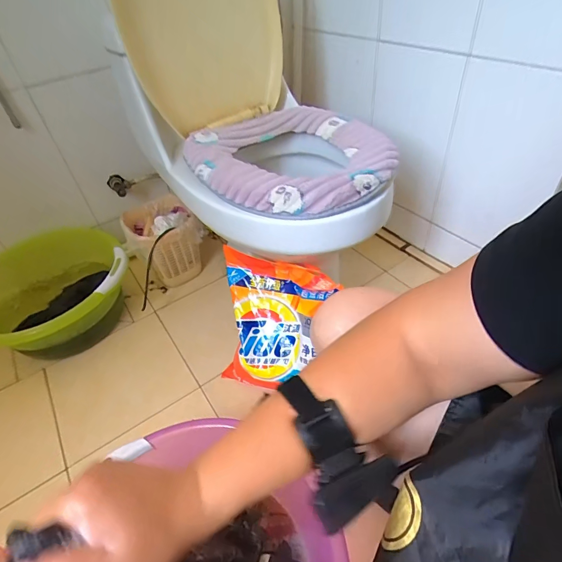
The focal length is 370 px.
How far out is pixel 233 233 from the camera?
673 mm

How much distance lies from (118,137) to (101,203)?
0.212 m

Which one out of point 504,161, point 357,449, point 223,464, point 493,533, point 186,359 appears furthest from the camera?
point 504,161

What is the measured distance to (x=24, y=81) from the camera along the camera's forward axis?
94.9 centimetres

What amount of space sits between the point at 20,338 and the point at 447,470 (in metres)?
0.935

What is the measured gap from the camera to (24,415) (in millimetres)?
847

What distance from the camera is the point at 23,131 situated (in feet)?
3.180

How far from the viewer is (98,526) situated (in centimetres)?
21.8

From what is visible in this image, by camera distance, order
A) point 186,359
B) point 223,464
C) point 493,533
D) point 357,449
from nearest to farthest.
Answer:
point 493,533 → point 223,464 → point 357,449 → point 186,359

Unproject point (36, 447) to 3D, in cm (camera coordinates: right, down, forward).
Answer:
(-52.2, 35.6, 78.4)

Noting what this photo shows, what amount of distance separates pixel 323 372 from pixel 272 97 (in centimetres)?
91.6

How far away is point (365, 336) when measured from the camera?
0.303m

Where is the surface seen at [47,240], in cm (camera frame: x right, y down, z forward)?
(-67.4, -11.6, 106.0)

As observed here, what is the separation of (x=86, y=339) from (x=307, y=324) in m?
0.654

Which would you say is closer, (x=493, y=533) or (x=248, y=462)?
(x=493, y=533)

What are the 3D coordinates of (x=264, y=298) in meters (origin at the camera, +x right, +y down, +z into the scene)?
(-0.036, 0.037, 0.789)

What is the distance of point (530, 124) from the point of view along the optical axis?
93.8 centimetres

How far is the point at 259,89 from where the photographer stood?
99.8cm

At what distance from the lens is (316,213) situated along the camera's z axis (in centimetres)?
58.2

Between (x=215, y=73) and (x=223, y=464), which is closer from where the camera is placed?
(x=223, y=464)

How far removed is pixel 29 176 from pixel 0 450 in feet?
2.246

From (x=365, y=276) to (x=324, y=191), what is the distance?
608 mm

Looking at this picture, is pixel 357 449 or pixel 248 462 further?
pixel 357 449
